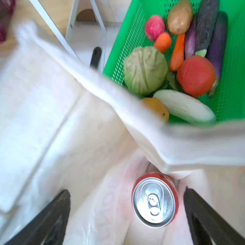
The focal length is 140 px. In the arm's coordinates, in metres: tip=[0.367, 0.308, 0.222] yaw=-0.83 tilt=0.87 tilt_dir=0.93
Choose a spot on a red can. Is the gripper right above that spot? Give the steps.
Red can: at (155, 200)
Where the gripper would land: (142, 187)
Error right in the picture ≈ 0.015 m
Error up in the picture ≈ -0.014 m
Picture right, in the arm's axes = (cos(yaw), sin(yaw)) = (cos(-0.83), sin(-0.83)) = (0.675, -0.738)
Picture up, in the arm's axes = (-sin(yaw), cos(yaw)) = (0.738, 0.675)
Move = error right × picture right + error up × picture up = 0.015 × (0.675, -0.738) + (-0.014) × (0.738, 0.675) = (0.000, -0.021) m
Target = tip + move = (0.367, 0.308) + (0.000, -0.021) = (0.367, 0.287) m
Distance to move = √(0.000² + (-0.021)²) = 0.021 m
Lined up (within 0.02 m)? 0.021 ≥ 0.02, so no
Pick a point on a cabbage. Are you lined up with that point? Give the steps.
Cabbage: at (145, 69)
Where the gripper would land: (142, 187)
Error right in the picture ≈ 0.014 m
Error up in the picture ≈ 0.193 m
Picture right, in the arm's axes = (cos(yaw), sin(yaw)) = (cos(-0.83), sin(-0.83)) = (0.675, -0.738)
Picture up, in the arm's axes = (-sin(yaw), cos(yaw)) = (0.738, 0.675)
Move = error right × picture right + error up × picture up = 0.014 × (0.675, -0.738) + 0.193 × (0.738, 0.675) = (0.152, 0.120) m
Target = tip + move = (0.367, 0.308) + (0.152, 0.120) = (0.519, 0.428) m
Distance to move = √(0.152² + 0.120²) = 0.194 m
Lined up (within 0.02 m)? 0.194 ≥ 0.02, so no
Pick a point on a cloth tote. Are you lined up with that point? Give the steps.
Cloth tote: at (22, 127)
Where the gripper would land: (142, 187)
Error right in the picture ≈ -0.041 m
Error up in the picture ≈ 0.034 m
Picture right, in the arm's axes = (cos(yaw), sin(yaw)) = (cos(-0.83), sin(-0.83)) = (0.675, -0.738)
Picture up, in the arm's axes = (-sin(yaw), cos(yaw)) = (0.738, 0.675)
Move = error right × picture right + error up × picture up = -0.041 × (0.675, -0.738) + 0.034 × (0.738, 0.675) = (-0.003, 0.053) m
Target = tip + move = (0.367, 0.308) + (-0.003, 0.053) = (0.364, 0.361) m
Distance to move = √((-0.003)² + 0.053²) = 0.053 m
Lined up (within 0.02 m)? 0.053 ≥ 0.02, so no
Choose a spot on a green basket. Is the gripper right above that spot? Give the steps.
Green basket: at (240, 63)
Where the gripper would land: (142, 187)
Error right in the picture ≈ 0.182 m
Error up in the picture ≈ 0.189 m
Picture right, in the arm's axes = (cos(yaw), sin(yaw)) = (cos(-0.83), sin(-0.83)) = (0.675, -0.738)
Picture up, in the arm's axes = (-sin(yaw), cos(yaw)) = (0.738, 0.675)
Move = error right × picture right + error up × picture up = 0.182 × (0.675, -0.738) + 0.189 × (0.738, 0.675) = (0.262, -0.007) m
Target = tip + move = (0.367, 0.308) + (0.262, -0.007) = (0.629, 0.301) m
Distance to move = √(0.262² + (-0.007)²) = 0.262 m
Lined up (within 0.02 m)? 0.262 ≥ 0.02, so no
